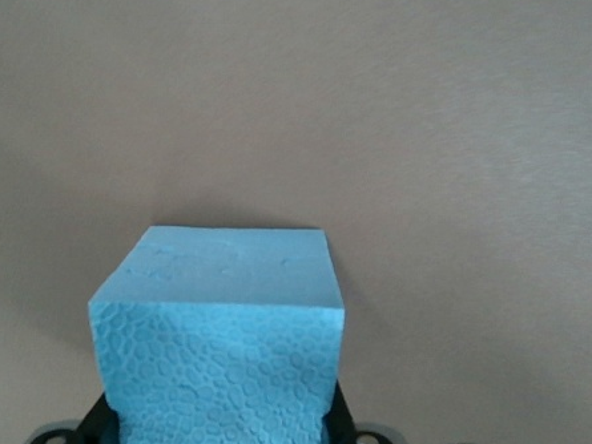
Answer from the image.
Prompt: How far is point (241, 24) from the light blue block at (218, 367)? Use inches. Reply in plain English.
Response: The real-world distance between point (241, 24) and the light blue block at (218, 367) is approximately 4.0 in.

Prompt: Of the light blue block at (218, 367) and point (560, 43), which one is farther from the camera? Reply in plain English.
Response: Seen from the camera, of point (560, 43) and the light blue block at (218, 367) the further one is point (560, 43).

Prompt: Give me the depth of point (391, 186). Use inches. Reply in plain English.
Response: In this image, the depth of point (391, 186) is roughly 6.8 in.

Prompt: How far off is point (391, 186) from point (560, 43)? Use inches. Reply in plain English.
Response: Point (391, 186) lies at a distance from point (560, 43) of about 2.6 in.

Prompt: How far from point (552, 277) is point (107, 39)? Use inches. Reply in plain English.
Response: The segment joining point (107, 39) and point (552, 277) has a length of 6.6 in.

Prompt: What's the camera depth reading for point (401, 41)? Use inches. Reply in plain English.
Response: The distance from the camera to point (401, 41) comes out to 6.3 in.

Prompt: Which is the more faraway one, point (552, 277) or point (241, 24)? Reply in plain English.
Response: Between point (552, 277) and point (241, 24), the greater distance from the camera belongs to point (552, 277).

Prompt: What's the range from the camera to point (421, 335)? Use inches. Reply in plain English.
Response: From the viewpoint of this photo, point (421, 335) is 7.4 in away.

